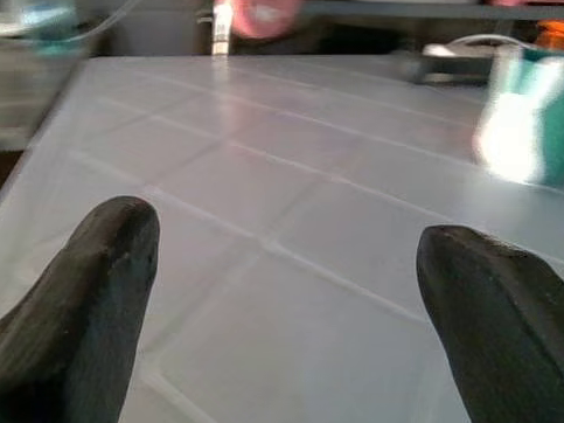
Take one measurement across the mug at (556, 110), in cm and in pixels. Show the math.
Real size ≈ 9.7 cm
Opposite edges: (548, 182), (563, 52)
Size in the image = sqrt((563 - 548)^2 + (182 - 52)^2) = 131 px
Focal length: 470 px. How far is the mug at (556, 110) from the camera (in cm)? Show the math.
Distance from the camera = focal length * real size / size in the image = 470 * 9.7 / 131 = 34.8 cm
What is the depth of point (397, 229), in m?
0.31
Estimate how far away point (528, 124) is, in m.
0.35
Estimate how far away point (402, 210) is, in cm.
33.0
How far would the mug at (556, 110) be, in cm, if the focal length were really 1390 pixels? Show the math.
Distance from the camera = focal length * real size / size in the image = 1390 * 9.7 / 131 = 102.9 cm
